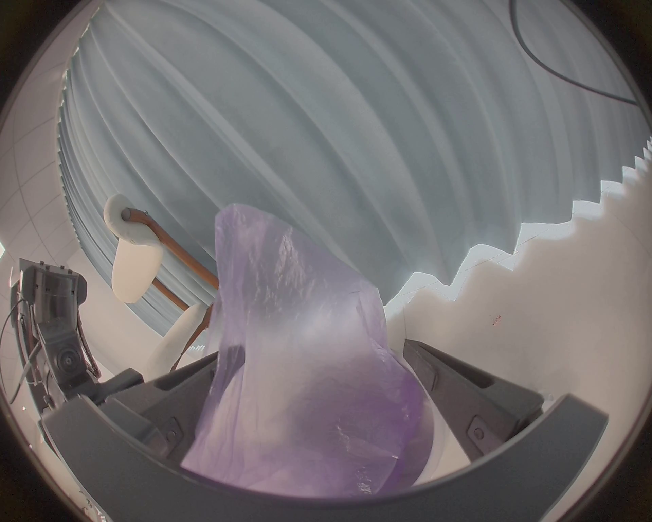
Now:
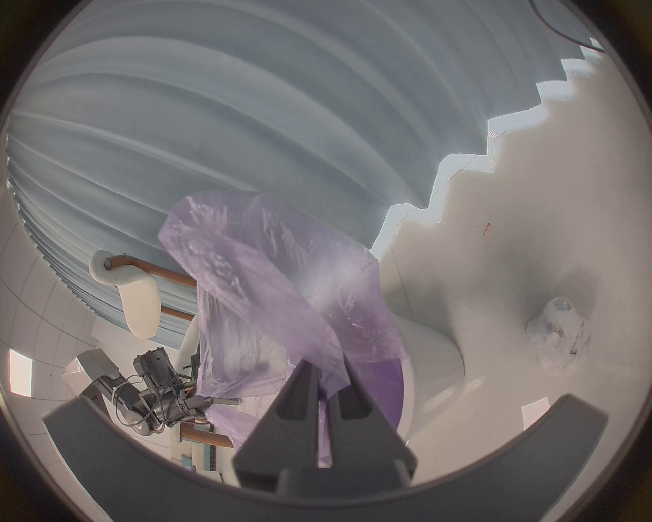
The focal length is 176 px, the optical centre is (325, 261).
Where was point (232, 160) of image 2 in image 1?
[299, 177]
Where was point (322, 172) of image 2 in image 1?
[371, 222]
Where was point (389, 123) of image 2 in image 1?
[446, 203]
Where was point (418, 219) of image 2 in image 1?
[435, 292]
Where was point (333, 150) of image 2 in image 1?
[391, 207]
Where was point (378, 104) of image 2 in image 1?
[444, 184]
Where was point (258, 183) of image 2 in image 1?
[314, 208]
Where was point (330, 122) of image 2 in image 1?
[403, 185]
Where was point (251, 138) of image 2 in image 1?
[325, 164]
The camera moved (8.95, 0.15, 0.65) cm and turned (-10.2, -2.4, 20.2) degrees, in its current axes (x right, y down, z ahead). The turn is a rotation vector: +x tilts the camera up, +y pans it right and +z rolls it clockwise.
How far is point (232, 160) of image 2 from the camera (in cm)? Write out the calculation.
Same point in image 1: (299, 177)
Lens distortion: too large to triangulate
Estimated depth ≈ 32.2 cm
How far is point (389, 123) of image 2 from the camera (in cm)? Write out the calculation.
Same point in image 1: (446, 203)
Lens distortion: too large to triangulate
Estimated depth ≈ 30.1 cm
